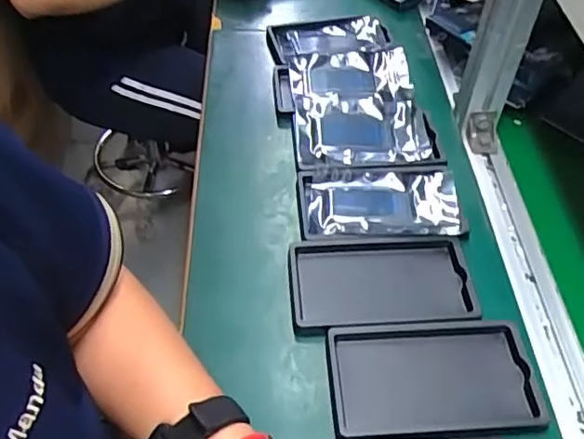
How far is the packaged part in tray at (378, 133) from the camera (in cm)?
66.0
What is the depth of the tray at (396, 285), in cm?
53.2
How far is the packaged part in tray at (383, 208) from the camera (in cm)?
59.6
